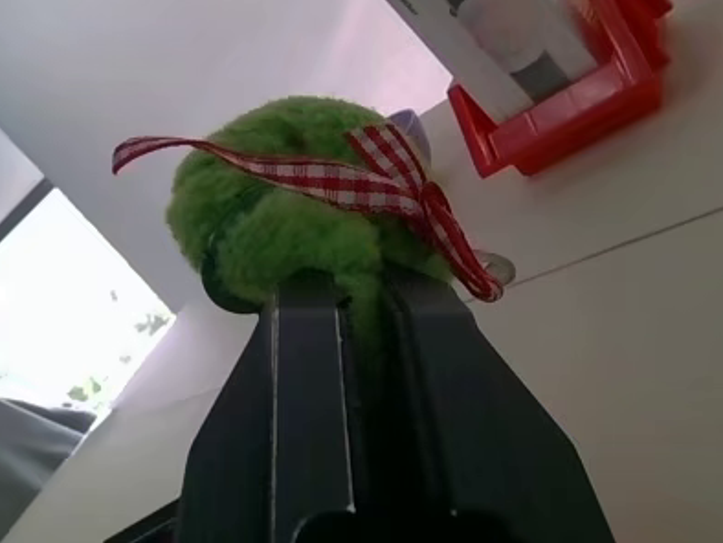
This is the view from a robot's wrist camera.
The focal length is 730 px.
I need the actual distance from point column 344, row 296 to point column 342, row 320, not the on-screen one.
They're about 0.5 inches apart.
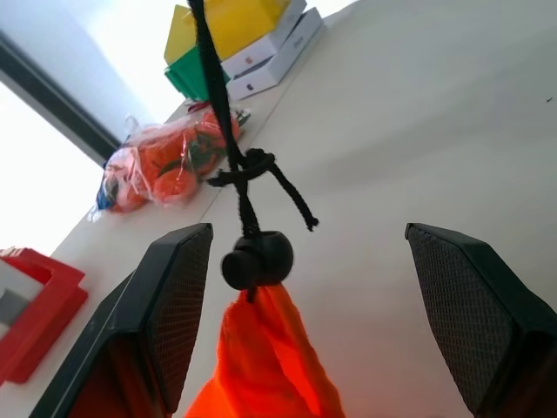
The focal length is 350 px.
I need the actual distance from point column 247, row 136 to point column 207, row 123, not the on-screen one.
They're about 1.9 inches apart.
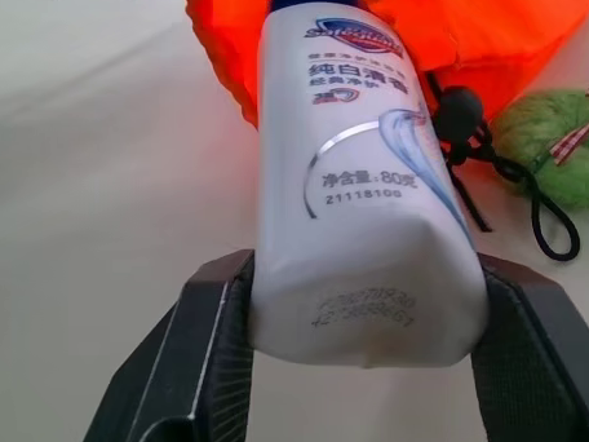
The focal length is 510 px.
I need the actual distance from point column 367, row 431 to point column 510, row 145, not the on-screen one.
They're about 4.7 inches apart.
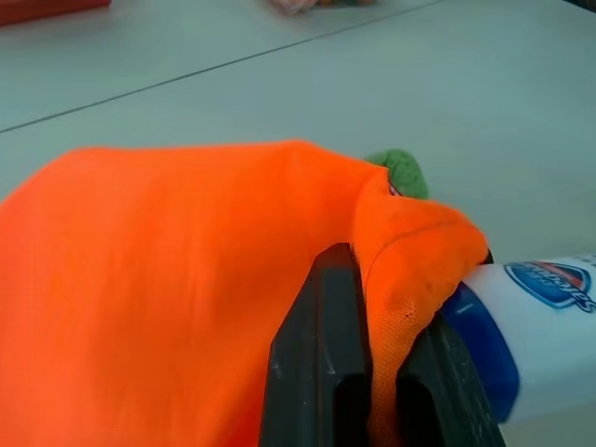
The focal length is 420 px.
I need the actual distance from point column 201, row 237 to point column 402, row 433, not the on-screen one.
They're about 2.6 inches apart.
